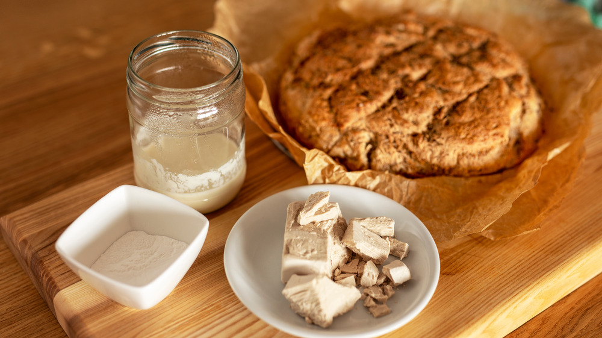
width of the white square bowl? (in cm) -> 7.7
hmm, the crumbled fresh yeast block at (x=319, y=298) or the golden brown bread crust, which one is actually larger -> golden brown bread crust
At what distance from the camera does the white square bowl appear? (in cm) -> 45.6
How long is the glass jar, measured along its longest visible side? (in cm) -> 12.2
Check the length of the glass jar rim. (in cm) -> 7.1
